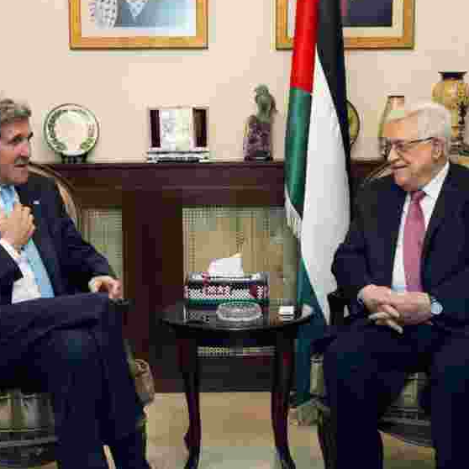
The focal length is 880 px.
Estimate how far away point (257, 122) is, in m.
4.453
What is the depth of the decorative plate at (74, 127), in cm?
449.2
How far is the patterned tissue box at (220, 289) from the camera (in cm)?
353.7
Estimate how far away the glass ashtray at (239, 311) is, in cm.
335.5
